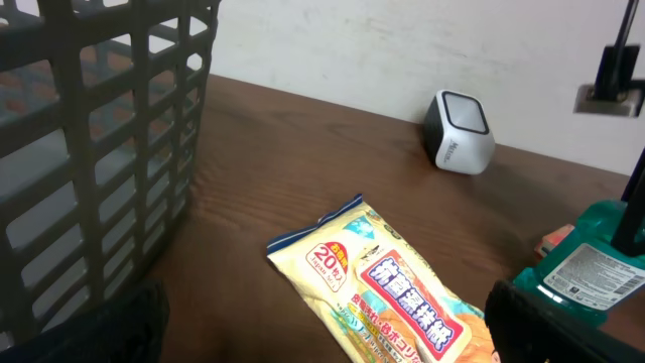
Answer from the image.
Question: lateral offset of the green mouthwash bottle from the gripper fingers?
Answer: Right: 22.2 cm

Question: Would the gripper still be short of the green mouthwash bottle after advancing 8 cm in the direction it points? Answer yes or no.
Answer: Yes

